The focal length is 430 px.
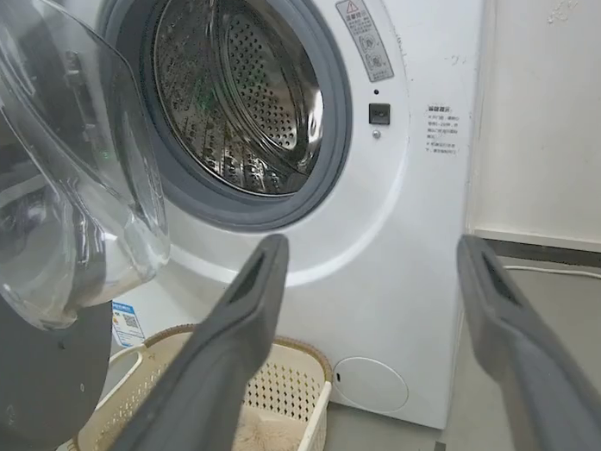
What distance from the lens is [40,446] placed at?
31.1 cm

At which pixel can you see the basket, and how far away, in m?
[308,365], 0.600 m

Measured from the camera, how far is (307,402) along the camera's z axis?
0.618 metres

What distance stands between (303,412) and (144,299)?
31.8 cm

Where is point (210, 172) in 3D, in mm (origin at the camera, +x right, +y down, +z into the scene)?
(-132, -82, 679)

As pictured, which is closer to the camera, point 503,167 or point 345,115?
point 345,115

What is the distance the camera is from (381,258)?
49.6cm

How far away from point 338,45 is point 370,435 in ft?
1.793

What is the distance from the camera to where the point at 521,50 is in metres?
0.786

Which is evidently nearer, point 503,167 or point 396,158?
point 396,158

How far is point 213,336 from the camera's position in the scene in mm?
94

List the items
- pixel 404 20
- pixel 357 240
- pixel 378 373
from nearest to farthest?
pixel 404 20, pixel 357 240, pixel 378 373

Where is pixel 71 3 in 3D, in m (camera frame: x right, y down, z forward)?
(-0.277, -0.271, 0.575)

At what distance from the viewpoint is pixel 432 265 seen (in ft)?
1.543

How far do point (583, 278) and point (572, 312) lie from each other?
13.1 centimetres

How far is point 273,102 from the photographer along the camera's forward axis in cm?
85.7

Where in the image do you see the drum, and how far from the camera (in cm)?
(234, 88), 82.0 cm

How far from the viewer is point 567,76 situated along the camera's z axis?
0.765 metres

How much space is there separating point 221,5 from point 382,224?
480 mm
